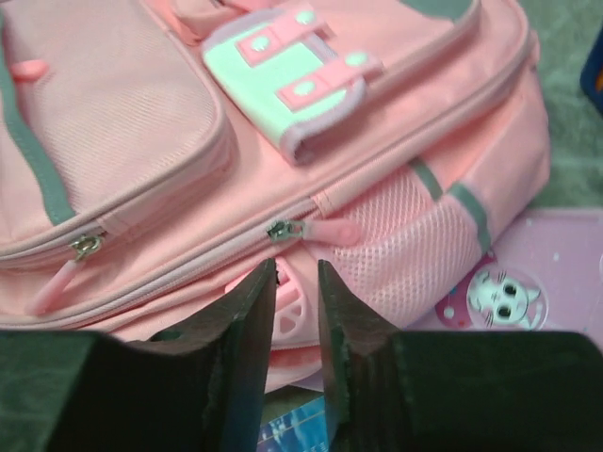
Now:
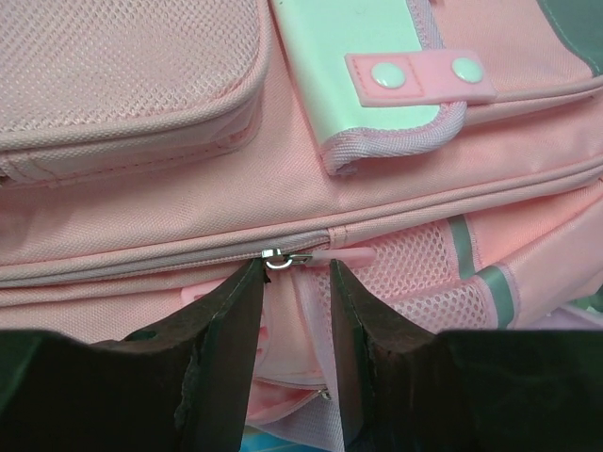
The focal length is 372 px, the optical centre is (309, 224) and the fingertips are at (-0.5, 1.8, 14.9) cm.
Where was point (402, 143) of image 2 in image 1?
[326, 120]
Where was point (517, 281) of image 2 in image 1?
[477, 185]
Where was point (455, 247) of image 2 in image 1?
[422, 182]
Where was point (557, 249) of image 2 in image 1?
[499, 151]
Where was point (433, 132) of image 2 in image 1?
[346, 104]
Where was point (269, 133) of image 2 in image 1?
[247, 157]
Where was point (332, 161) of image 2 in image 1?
[288, 153]
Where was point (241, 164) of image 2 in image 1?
[235, 181]
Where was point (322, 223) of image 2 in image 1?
[303, 193]
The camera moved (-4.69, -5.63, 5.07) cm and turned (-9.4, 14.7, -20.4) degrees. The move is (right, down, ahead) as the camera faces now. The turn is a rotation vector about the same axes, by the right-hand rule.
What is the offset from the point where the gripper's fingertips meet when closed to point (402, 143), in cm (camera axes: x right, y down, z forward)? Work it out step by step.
In image 1: (326, 120)
Lens distortion: small
Without the rotation = (326, 120) rotated by (9.4, -14.7, 20.4) degrees = (279, 46)
Parallax in x = 279 - 402 = -123 px
Pixels from centre = 279 - 309 = -30 px
Depth = (focal length · move right - pixels from centre · move ahead) / parallax = (372 · (-4.69) - (-30) · 5.07) / (-123) = (-1744.68 - (-152.1)) / (-123) = -1592.58 / (-123) = 12.9 cm
Right of the camera = (x - centre x) · depth / focal length = (402 - 309) · 12.9 / 372 = 3.2 cm
Down from the camera = (y - centre y) · depth / focal length = (143 - 224) · 12.9 / 372 = -2.8 cm
Offset = (right, down, depth) - fingertips = (3.2, -2.8, 12.9) - (-0.5, 1.8, 14.9) = (3.7, -4.6, -2.0) cm
Is that point where the fingertips would close? no
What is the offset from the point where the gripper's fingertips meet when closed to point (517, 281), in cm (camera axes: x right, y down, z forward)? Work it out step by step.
In image 1: (477, 185)
Lens distortion: small
Without the rotation = (477, 185) rotated by (9.4, -14.7, 20.4) degrees = (389, 170)
Parallax in x = 389 - 517 = -128 px
Pixels from centre = 389 - 309 = 80 px
Depth = (focal length · move right - pixels from centre · move ahead) / parallax = (372 · (-4.69) - 80 · 5.07) / (-128) = (-1744.68 - 405.6) / (-128) = -2150.28 / (-128) = 16.8 cm
Right of the camera = (x - centre x) · depth / focal length = (517 - 309) · 16.8 / 372 = 9.4 cm
Down from the camera = (y - centre y) · depth / focal length = (281 - 224) · 16.8 / 372 = 2.6 cm
Offset = (right, down, depth) - fingertips = (9.4, 2.6, 16.8) - (-0.5, 1.8, 14.9) = (9.9, 0.8, 1.9) cm
Is that point where the fingertips would close? no
